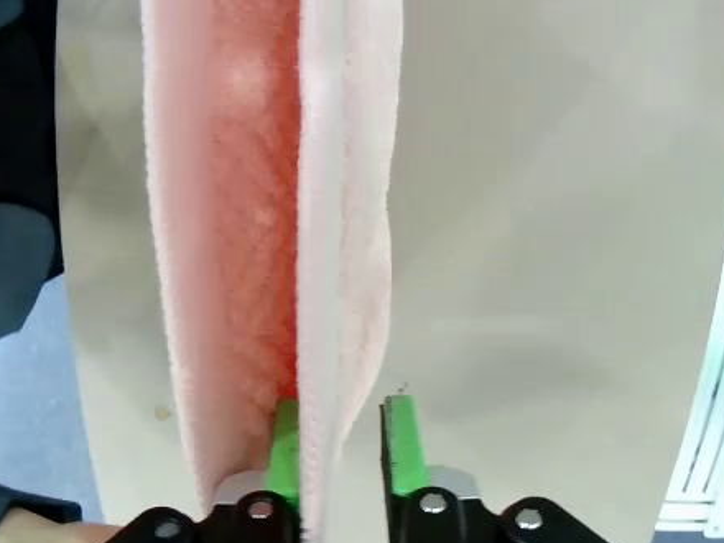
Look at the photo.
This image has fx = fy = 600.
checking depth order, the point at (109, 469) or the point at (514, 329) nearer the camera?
The point at (514, 329)
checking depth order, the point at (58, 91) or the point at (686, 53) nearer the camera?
The point at (686, 53)
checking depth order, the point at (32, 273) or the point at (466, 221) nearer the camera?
The point at (466, 221)
